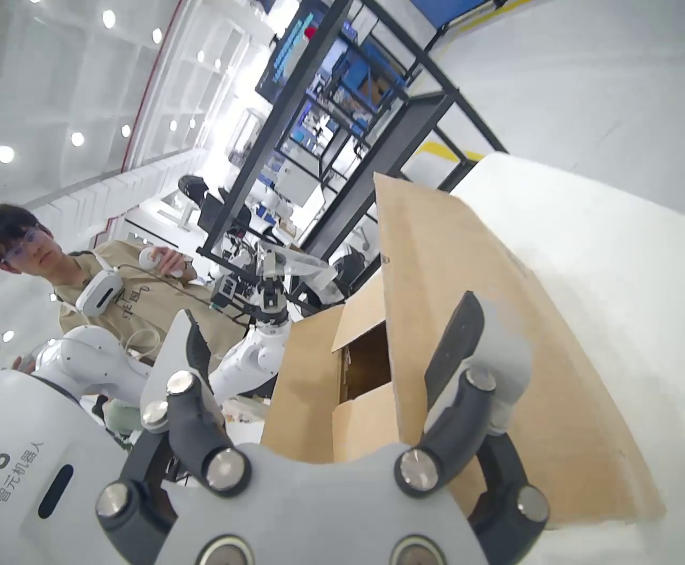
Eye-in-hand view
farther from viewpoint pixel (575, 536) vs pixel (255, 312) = Pixel (255, 312)
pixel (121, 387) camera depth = 55.0 centimeters
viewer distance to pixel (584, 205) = 33.1 centimeters
